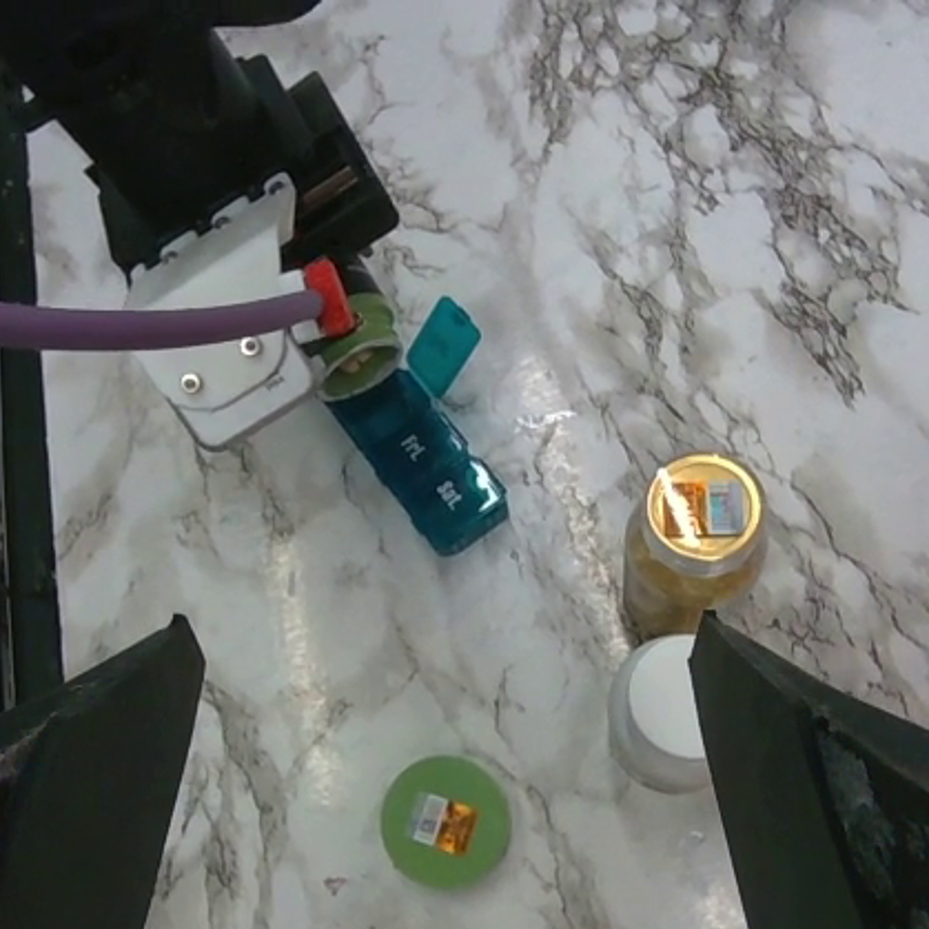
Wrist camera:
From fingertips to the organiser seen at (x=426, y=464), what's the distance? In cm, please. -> It's 23.5 cm.
